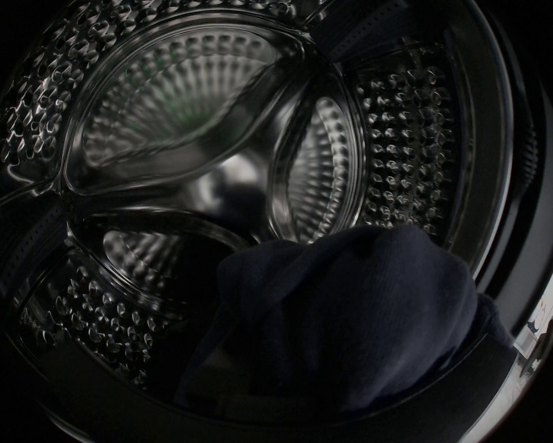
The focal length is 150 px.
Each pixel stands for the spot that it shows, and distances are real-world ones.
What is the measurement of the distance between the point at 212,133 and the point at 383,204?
0.294 m

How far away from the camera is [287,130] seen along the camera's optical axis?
0.542ft

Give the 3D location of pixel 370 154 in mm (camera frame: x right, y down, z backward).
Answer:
(182, -127, -242)

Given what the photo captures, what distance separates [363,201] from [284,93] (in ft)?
0.807

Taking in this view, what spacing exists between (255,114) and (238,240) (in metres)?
0.154

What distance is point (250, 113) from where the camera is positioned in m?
0.141

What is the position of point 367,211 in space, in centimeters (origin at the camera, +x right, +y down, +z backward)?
(18.8, -1.8, -27.4)

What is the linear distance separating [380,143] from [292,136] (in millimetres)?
174

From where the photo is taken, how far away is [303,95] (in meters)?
0.160

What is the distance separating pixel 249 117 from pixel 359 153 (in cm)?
22.8

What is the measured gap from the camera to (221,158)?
5.72 inches

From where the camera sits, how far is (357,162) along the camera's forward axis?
0.881ft

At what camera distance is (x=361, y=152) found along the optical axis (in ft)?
0.834

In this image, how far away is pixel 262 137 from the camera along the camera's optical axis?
15.5cm

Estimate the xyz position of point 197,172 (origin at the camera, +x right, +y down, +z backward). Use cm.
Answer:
(-8.2, -5.1, -14.2)

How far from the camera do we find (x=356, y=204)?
0.289 m

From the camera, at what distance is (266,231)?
0.660 feet
